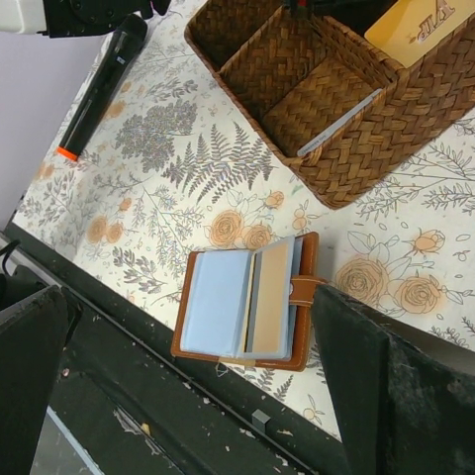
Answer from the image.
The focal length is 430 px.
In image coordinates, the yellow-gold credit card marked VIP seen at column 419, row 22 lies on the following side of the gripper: right.
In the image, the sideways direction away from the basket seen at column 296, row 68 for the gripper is left.
